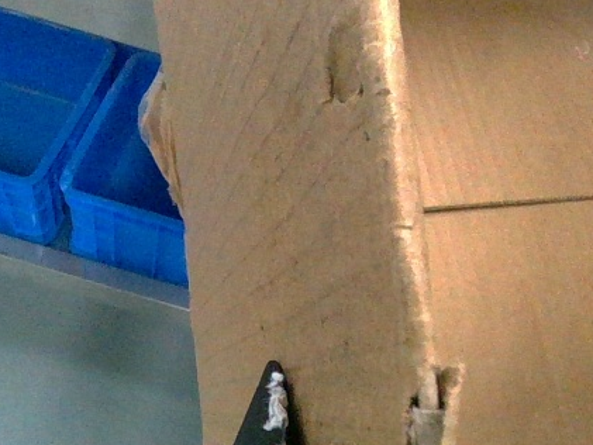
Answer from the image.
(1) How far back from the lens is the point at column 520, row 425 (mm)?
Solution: 270mm
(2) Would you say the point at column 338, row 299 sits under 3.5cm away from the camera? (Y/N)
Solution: N
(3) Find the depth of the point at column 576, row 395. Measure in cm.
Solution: 28.5cm
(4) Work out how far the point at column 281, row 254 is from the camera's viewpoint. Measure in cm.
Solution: 9.3cm
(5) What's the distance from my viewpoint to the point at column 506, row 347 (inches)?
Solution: 11.1in
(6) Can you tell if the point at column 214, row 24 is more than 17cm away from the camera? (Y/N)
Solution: N
